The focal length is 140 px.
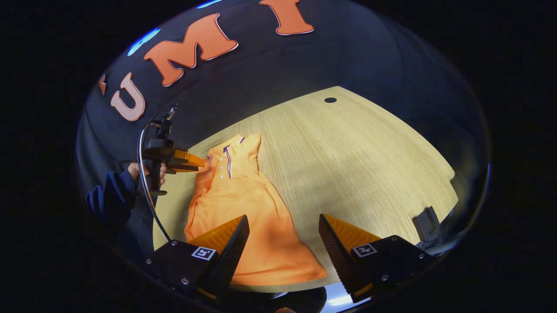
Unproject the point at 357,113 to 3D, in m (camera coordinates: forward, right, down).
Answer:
(0.390, 0.261, -0.176)

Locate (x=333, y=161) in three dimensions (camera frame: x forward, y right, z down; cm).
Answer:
(31.1, 12.8, 0.5)

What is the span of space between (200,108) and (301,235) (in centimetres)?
64.7

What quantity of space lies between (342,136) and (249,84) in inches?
16.77

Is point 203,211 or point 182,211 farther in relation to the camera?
point 182,211

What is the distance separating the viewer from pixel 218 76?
1.344ft

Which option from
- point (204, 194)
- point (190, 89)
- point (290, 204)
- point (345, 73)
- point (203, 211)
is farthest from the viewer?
point (345, 73)

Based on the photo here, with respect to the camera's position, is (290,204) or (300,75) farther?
(300,75)

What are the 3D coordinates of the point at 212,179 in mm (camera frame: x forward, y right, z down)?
(408, -216, 70)

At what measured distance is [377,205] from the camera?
20.5cm

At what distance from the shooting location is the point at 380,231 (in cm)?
17.0

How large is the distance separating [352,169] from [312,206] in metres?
0.13

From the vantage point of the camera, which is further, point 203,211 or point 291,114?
point 291,114

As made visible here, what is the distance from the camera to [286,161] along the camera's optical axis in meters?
0.37

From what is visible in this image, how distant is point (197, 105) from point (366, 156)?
2.162ft

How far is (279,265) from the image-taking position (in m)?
0.19

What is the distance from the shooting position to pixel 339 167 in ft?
0.97

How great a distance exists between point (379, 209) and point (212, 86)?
683mm

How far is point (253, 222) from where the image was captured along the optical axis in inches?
10.60

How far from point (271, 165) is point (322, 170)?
13.7cm

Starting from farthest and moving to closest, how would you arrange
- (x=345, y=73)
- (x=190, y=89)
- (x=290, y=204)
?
(x=345, y=73) → (x=190, y=89) → (x=290, y=204)

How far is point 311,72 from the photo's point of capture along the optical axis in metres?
0.48

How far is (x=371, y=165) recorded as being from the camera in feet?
0.86
